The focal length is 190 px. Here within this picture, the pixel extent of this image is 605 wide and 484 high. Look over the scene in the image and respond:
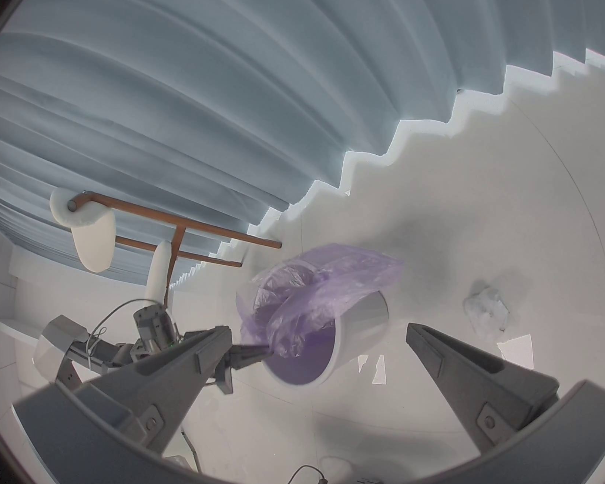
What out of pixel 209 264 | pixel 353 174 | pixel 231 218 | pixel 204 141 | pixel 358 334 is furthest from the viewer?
pixel 209 264

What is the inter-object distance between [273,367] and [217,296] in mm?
998

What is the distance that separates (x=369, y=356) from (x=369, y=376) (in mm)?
52

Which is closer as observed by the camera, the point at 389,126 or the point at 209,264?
the point at 389,126

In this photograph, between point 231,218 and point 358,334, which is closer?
point 358,334

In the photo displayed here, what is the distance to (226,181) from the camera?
0.56 m

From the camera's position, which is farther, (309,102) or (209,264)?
(209,264)

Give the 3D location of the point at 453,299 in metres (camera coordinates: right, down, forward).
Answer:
(0.305, 0.121, 0.313)

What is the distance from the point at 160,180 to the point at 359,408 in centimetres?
92.2

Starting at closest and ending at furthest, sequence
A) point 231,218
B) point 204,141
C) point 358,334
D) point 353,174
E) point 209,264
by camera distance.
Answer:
point 358,334 < point 204,141 < point 353,174 < point 231,218 < point 209,264

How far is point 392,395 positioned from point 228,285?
0.98m

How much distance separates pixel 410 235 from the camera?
412 millimetres

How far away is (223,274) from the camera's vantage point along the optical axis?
1172mm

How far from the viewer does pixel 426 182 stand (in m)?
0.40

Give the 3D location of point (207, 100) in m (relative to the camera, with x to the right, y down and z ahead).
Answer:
(-0.198, -0.282, 0.312)

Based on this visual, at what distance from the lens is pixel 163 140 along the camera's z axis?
0.41 meters

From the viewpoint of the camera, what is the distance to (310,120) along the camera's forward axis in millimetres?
457

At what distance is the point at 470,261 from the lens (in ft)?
0.98

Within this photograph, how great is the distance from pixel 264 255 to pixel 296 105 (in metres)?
0.62

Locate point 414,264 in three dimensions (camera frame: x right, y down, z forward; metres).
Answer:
(0.256, 0.053, 0.395)

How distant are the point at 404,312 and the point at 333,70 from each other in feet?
1.76

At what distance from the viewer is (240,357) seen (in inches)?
10.93

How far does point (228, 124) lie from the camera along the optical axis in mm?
448
